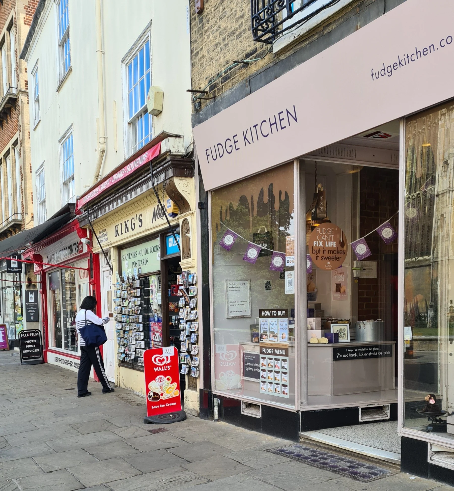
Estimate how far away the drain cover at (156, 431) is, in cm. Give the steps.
Opposite edges: (149, 432), (167, 429)
Actual size ≈ 22.4 cm
Apparent size = √((167 - 149)² + (432 - 429)²) = 18 px
Focal length ≈ 540 px
Distance = focal length × actual size / apparent size = 540 × 22.4 / 18 = 672.0 cm
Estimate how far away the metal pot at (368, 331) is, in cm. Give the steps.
Opposite edges: (355, 330), (384, 330)
Actual size ≈ 35.9 cm
Apparent size = 384 - 355 = 29 px
Distance = focal length × actual size / apparent size = 540 × 35.9 / 29 = 668.5 cm
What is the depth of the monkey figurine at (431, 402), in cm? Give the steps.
Opposite edges: (431, 393), (431, 412)
Actual size ≈ 16.0 cm
Apparent size = 412 - 393 = 19 px
Distance = focal length × actual size / apparent size = 540 × 16.0 / 19 = 454.7 cm
